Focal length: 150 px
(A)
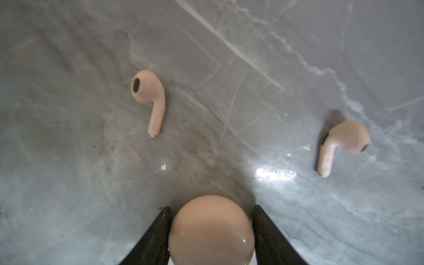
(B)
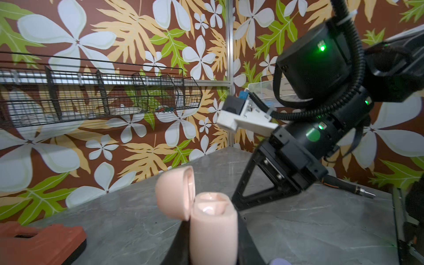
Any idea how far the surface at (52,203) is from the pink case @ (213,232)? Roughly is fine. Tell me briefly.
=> The distance is about 703 mm.
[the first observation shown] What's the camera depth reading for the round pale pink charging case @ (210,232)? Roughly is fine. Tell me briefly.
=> Its depth is about 77 mm.
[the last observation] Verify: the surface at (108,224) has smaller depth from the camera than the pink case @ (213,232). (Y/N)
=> N.
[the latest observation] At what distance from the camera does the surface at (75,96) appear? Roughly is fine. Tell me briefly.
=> The camera is 482 mm from the surface at (75,96).
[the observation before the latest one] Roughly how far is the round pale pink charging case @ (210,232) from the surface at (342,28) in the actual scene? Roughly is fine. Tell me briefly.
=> That's roughly 120 mm.
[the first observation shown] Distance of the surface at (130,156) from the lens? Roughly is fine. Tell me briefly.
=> Somewhere near 91 mm.
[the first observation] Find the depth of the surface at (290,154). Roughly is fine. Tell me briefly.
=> It's about 90 mm away.
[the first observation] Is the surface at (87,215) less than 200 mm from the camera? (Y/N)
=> Y.
